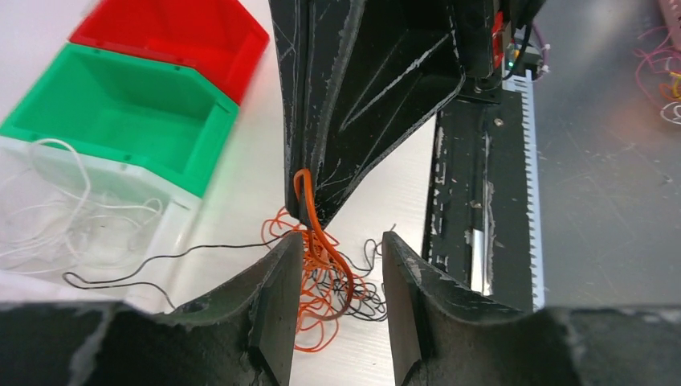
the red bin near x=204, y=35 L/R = left
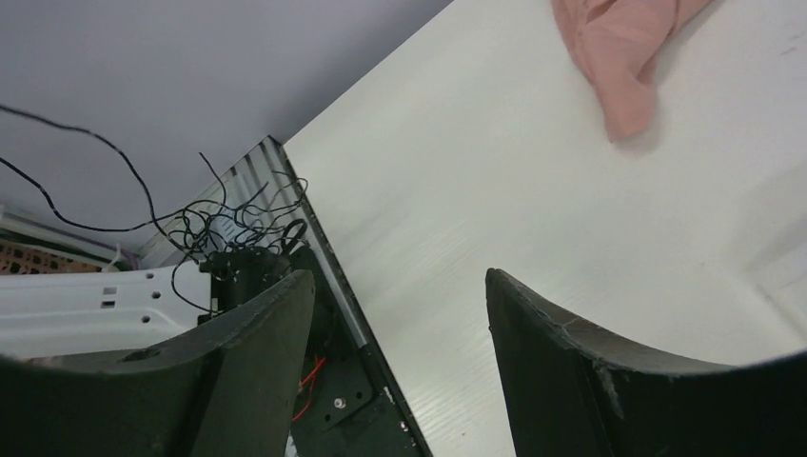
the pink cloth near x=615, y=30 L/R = right
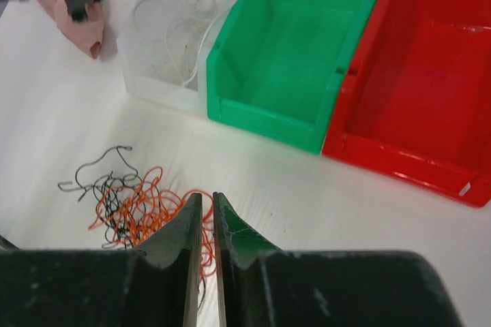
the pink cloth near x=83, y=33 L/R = left
